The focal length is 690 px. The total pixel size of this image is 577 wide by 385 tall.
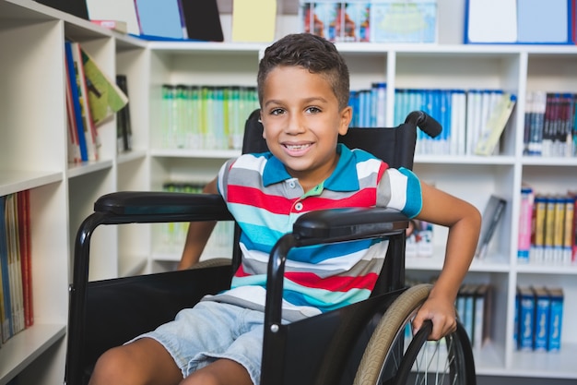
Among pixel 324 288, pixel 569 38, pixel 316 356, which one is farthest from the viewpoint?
pixel 569 38

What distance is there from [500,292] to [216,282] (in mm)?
1474

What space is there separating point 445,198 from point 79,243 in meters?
0.73

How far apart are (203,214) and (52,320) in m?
0.64

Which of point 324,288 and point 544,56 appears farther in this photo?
point 544,56

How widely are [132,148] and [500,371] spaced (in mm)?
1581

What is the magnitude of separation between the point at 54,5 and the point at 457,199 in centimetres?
131

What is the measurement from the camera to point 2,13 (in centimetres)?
164

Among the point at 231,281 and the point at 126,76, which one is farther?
the point at 126,76

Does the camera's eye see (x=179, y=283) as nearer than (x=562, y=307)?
Yes

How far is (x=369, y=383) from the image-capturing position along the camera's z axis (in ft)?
3.61

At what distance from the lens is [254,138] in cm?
167

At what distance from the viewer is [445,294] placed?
1356mm

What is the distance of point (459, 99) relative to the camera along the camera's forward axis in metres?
2.57

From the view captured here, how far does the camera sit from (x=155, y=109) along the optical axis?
2.65m

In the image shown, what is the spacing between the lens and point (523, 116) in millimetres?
2436

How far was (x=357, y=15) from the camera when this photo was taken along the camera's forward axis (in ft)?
8.32

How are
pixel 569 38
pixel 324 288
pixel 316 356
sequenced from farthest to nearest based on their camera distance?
pixel 569 38 → pixel 324 288 → pixel 316 356

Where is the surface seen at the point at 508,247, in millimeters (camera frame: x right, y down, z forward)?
(805, 202, 2514)

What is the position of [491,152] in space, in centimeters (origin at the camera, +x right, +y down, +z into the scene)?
(75, -15, 254)

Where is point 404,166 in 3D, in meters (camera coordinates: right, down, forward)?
(0.26, -0.06, 1.53)

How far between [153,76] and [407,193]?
1477 millimetres

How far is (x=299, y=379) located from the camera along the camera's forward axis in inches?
41.8
